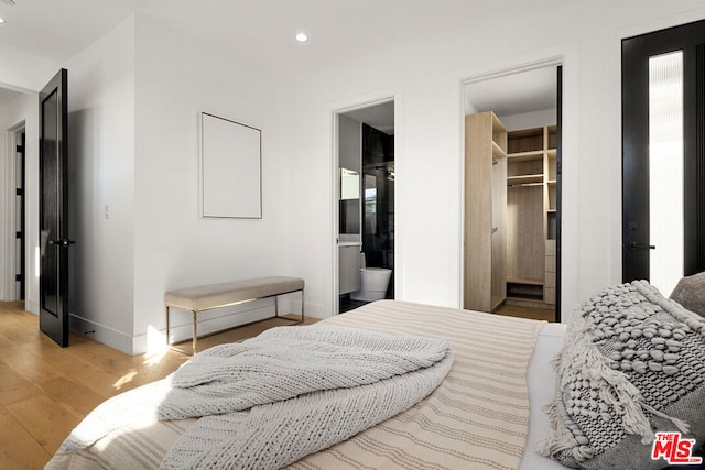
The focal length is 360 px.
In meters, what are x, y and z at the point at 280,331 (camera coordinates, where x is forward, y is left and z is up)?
(1.40, 0.28, -0.38)

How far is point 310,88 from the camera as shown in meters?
4.09

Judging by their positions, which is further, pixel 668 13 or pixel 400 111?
pixel 400 111

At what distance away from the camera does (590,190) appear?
262 centimetres

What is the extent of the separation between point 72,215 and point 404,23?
360 centimetres

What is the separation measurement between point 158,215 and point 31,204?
8.52 ft

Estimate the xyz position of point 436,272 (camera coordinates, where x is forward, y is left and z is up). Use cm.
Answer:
(329, -78, -35)

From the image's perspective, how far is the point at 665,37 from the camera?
2.37 metres

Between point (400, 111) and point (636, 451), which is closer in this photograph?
point (636, 451)

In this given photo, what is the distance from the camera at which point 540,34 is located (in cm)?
280

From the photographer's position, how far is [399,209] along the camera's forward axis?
3.50 m

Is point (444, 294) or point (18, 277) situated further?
point (18, 277)

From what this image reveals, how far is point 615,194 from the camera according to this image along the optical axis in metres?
2.53

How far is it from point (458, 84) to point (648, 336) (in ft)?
9.56

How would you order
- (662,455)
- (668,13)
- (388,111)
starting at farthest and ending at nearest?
(388,111) > (668,13) > (662,455)

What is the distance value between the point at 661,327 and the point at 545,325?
1.13 metres

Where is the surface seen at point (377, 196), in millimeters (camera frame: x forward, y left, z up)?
(5375, -373, 580)

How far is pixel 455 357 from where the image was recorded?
1303 millimetres

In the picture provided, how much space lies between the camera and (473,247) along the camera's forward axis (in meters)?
4.08

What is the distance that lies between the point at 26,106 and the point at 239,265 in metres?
3.39

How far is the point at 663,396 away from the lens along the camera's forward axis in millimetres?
661

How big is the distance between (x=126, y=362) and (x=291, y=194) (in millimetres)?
2349

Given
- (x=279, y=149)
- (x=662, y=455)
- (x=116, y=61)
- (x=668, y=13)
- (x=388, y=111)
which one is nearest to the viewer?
(x=662, y=455)
